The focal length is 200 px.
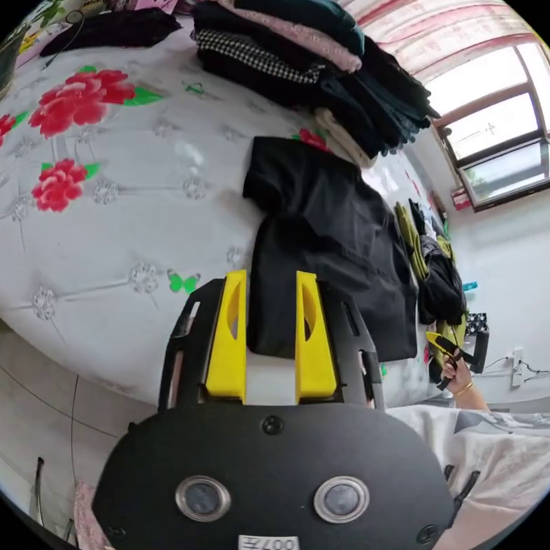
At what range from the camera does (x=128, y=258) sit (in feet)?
0.733

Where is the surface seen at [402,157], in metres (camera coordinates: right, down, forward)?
(1.217, -1.119, 1.441)

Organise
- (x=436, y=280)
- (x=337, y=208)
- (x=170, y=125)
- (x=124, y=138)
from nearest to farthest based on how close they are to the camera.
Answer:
1. (x=124, y=138)
2. (x=170, y=125)
3. (x=337, y=208)
4. (x=436, y=280)

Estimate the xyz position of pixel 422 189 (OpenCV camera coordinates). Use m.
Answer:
(1.622, -0.932, 1.673)

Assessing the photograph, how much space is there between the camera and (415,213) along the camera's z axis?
103.4 centimetres

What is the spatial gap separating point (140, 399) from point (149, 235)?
234 mm

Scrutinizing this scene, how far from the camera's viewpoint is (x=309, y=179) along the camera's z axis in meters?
0.454

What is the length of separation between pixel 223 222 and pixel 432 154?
2695 mm

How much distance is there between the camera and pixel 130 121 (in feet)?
0.788

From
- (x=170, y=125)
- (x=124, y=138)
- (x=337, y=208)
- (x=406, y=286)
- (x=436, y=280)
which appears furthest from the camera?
(x=436, y=280)

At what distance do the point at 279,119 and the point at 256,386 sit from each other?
2.230 ft

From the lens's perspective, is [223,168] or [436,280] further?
[436,280]

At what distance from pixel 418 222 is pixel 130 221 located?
1.394 m

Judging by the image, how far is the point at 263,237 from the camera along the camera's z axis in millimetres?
350

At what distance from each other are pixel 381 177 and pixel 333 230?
27.28 inches

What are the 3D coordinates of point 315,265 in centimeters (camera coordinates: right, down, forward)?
(8.4, -2.0, 40.0)

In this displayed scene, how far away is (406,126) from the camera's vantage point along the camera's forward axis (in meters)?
0.509

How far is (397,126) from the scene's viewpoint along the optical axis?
0.512 m

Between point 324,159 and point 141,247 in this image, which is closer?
point 141,247

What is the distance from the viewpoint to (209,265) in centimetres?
29.2

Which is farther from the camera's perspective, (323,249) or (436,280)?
(436,280)

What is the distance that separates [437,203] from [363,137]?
2607 mm

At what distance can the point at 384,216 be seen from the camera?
638 mm
